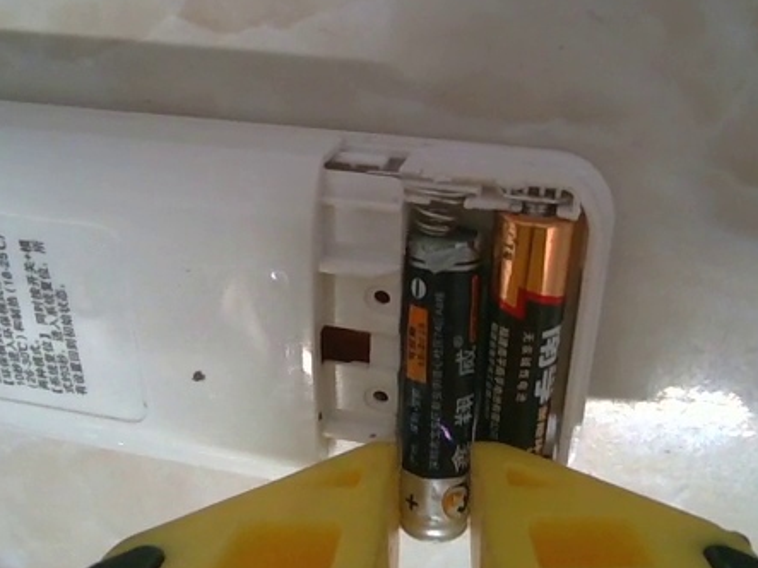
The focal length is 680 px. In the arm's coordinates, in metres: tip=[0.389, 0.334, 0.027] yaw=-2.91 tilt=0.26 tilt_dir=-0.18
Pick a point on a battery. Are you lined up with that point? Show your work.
Battery: at (440, 289)
Going straight down, the gripper lands at: (436, 475)
Offset right in the image ≈ 0.001 m
Offset up in the image ≈ 0.029 m
Image right, in the arm's axes = (cos(yaw), sin(yaw)) = (cos(-2.91), sin(-2.91)) = (-0.973, -0.230)
Image up, in the arm's axes = (-sin(yaw), cos(yaw)) = (0.230, -0.973)
Move = offset right × image right + offset up × image up = 0.001 × (-0.973, -0.230) + 0.029 × (0.230, -0.973) = (0.006, -0.028) m
New position = tip + move = (0.389, 0.334) + (0.006, -0.028) = (0.395, 0.306) m
Length of the move = √(0.006² + (-0.028)²) = 0.029 m
Lined up (within 0.02 m)? 0.029 ≥ 0.02, so no
